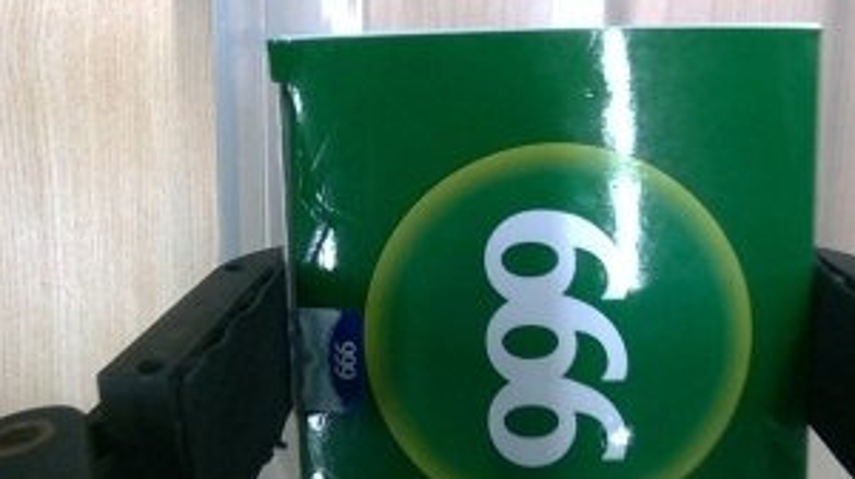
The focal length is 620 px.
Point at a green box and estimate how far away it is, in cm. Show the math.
Position in the image: (551, 181)
Edges: (294, 305), (807, 305)
Size in pixels = 807 − 294 = 513 px
Real size ≈ 7.1 cm
Distance from the camera = focal length × real size / size in pixels = 620 × 7.1 / 513 = 8.6 cm
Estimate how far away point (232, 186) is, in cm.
19.5
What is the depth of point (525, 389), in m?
0.084
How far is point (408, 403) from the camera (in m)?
0.086
